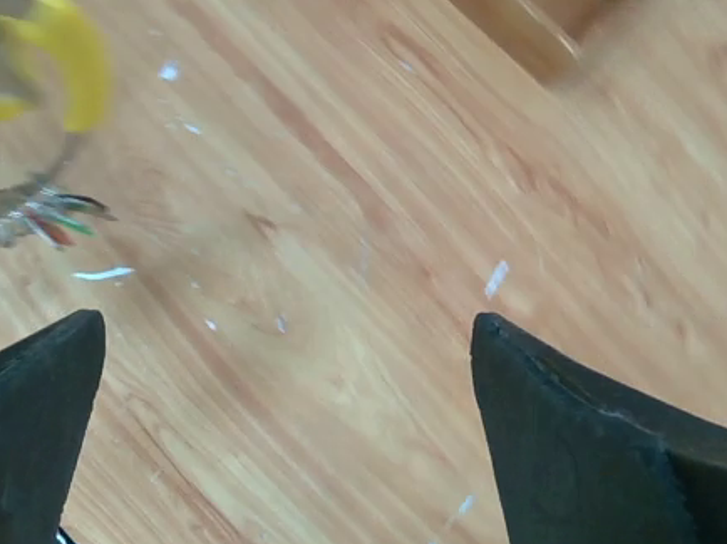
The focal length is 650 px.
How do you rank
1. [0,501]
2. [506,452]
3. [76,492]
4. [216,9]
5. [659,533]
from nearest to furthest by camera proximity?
[659,533], [0,501], [506,452], [76,492], [216,9]

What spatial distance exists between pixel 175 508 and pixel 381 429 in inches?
5.10

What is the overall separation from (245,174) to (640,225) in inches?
10.83

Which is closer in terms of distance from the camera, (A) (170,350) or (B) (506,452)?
(B) (506,452)

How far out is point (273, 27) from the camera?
1.404 ft

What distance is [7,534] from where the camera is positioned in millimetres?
100

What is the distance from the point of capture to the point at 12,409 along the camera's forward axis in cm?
10.0

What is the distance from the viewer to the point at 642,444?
3.13 inches

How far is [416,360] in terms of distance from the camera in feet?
1.368

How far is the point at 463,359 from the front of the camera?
0.424m

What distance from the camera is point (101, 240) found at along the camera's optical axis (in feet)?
1.259

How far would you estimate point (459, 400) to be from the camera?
420 millimetres

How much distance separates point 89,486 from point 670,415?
35.1cm

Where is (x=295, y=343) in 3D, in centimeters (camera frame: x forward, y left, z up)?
(40.1, 4.2, -4.4)

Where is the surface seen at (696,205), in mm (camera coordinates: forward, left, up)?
(479, -236, 48)

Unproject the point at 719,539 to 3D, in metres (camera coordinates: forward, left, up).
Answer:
(0.063, -0.032, -0.024)

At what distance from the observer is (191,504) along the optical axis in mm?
375

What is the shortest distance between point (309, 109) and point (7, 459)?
0.354 meters

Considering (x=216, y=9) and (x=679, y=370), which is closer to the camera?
(x=216, y=9)

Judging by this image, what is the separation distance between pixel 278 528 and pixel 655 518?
0.344m

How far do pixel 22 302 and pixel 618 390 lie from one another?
35.9 cm

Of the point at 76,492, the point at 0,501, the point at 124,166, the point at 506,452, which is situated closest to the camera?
the point at 0,501
